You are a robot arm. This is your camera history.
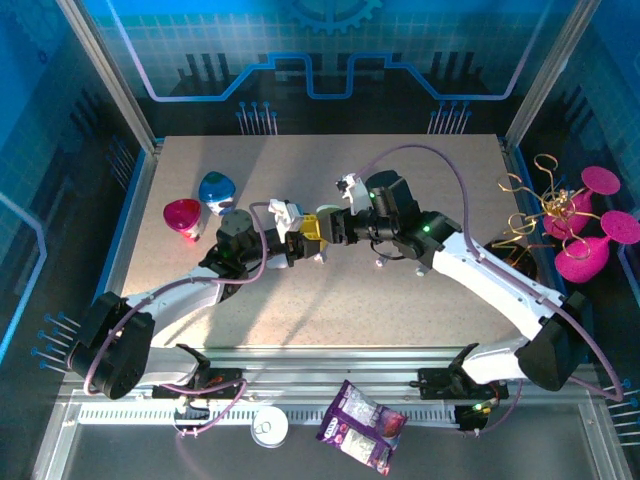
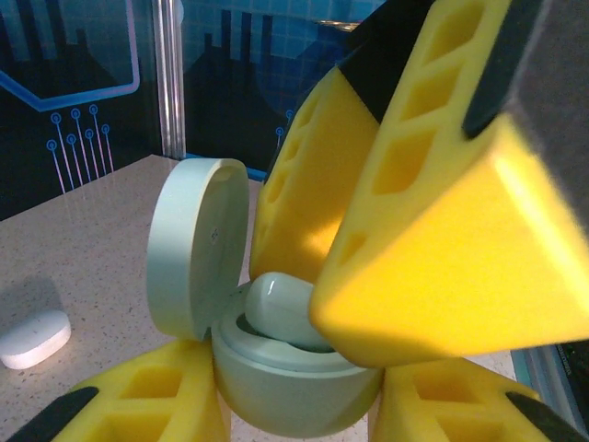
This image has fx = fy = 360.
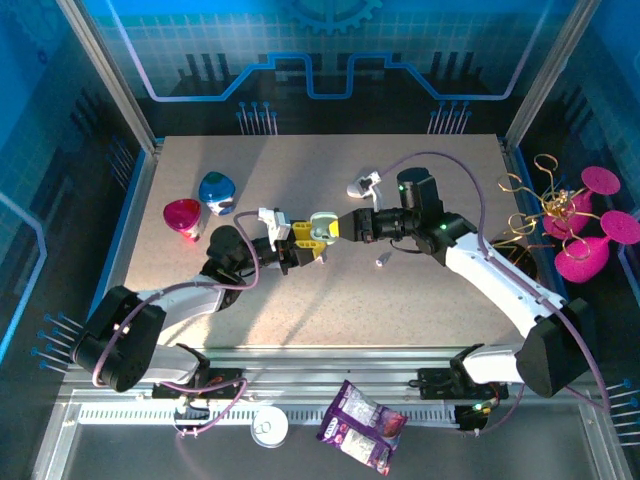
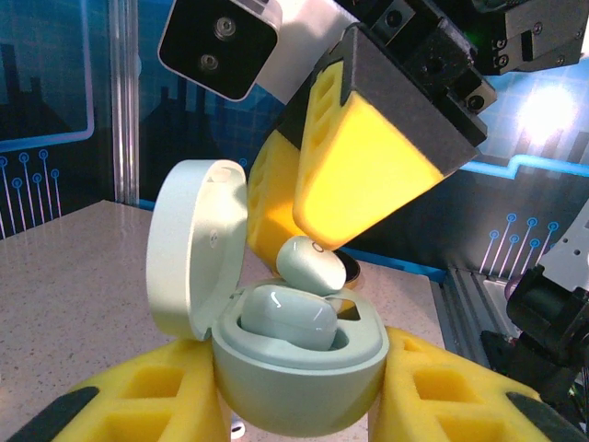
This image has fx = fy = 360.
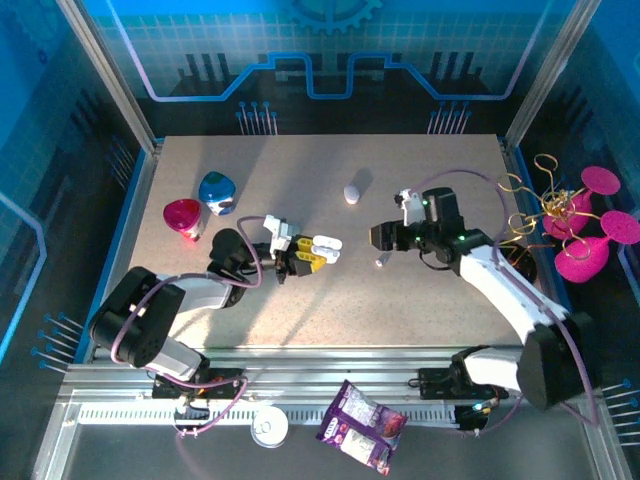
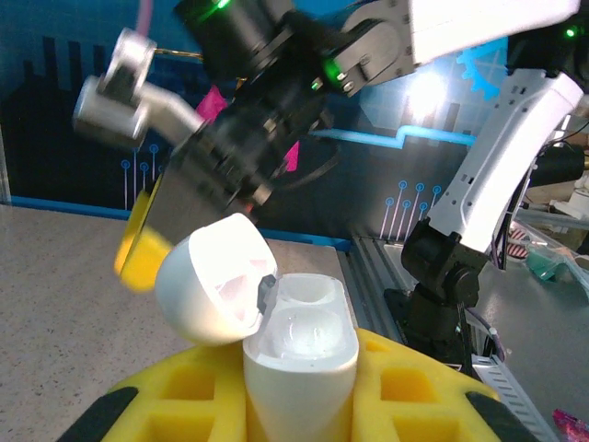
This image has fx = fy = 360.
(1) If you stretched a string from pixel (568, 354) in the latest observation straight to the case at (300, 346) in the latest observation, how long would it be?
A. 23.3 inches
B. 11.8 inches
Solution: A
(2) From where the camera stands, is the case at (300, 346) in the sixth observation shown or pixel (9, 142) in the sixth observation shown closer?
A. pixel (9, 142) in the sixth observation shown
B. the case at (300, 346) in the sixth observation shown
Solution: B
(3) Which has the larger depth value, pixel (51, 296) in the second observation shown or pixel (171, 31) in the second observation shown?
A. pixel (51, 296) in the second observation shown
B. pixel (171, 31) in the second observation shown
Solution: B
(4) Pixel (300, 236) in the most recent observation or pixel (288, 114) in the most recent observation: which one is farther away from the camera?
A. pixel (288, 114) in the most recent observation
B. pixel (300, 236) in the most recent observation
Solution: B
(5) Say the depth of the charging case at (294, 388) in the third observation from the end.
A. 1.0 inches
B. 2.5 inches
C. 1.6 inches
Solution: B
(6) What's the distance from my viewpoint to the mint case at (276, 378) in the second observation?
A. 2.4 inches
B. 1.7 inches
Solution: A
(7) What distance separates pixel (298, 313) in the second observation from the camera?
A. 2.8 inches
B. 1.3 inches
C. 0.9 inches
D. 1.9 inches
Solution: A
